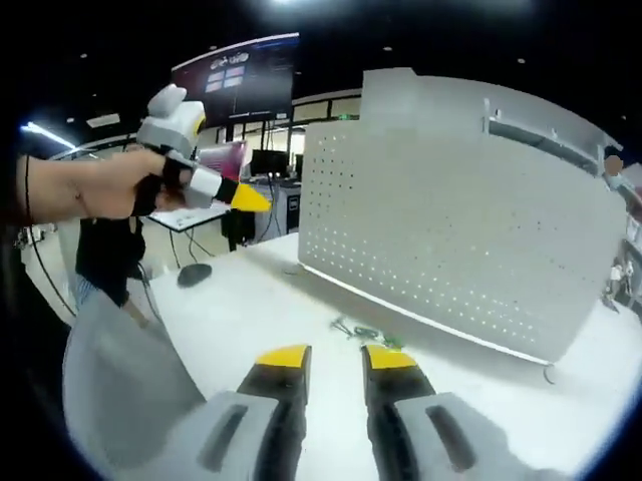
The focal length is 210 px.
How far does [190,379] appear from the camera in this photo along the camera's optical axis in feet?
0.68

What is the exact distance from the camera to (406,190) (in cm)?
34.9

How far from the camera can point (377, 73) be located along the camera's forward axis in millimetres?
2290

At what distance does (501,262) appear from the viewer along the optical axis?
0.27 m

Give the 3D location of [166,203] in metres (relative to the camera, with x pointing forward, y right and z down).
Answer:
(0.185, -0.194, -0.049)

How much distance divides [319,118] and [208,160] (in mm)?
3842

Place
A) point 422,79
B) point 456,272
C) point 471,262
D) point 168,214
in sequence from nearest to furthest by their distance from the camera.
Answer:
1. point 471,262
2. point 456,272
3. point 168,214
4. point 422,79

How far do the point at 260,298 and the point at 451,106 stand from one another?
2999mm

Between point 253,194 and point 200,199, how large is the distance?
59 millimetres

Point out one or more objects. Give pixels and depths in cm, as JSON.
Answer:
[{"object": "plate", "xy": [450, 231], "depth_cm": 32.0}, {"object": "table", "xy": [251, 312], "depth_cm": 37.6}]

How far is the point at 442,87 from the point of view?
1.95 m

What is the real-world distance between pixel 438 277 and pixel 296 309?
28.0cm

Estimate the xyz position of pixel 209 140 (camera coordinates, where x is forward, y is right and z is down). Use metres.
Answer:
(3.475, -2.609, -2.211)

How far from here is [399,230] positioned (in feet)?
1.24

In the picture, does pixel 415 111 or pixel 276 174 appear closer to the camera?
pixel 415 111

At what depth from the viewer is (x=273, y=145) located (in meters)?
4.58

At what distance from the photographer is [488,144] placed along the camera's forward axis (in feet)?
0.79

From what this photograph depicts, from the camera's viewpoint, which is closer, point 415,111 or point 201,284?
point 201,284
